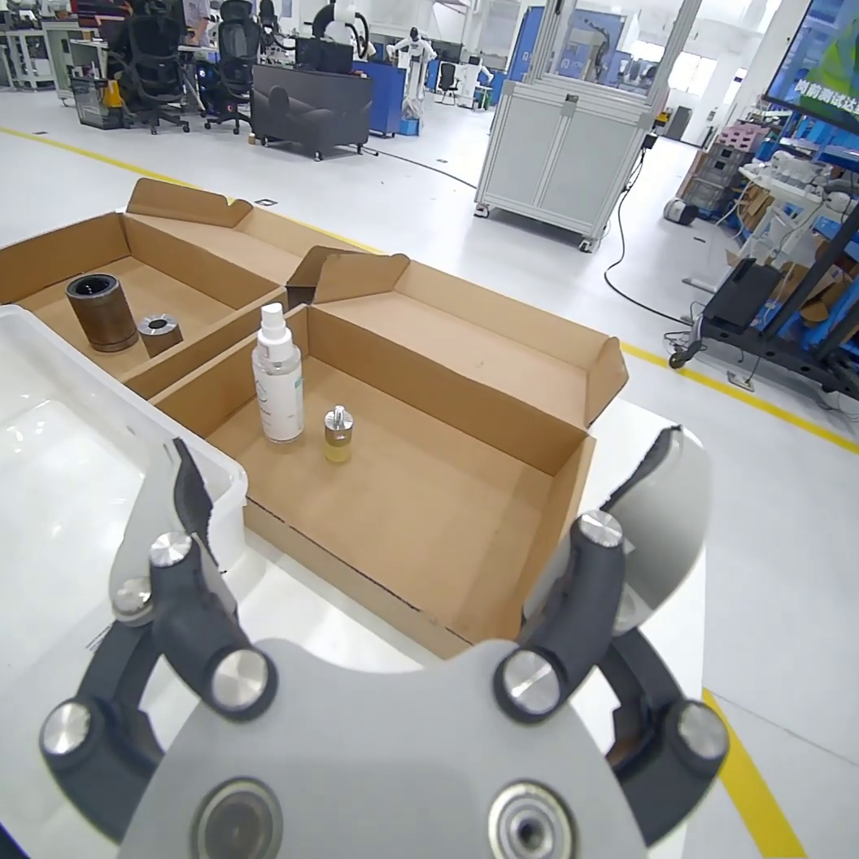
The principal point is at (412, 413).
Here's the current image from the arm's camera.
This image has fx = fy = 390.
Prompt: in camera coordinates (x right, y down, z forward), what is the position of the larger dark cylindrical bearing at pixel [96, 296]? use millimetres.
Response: [-313, -119, 383]

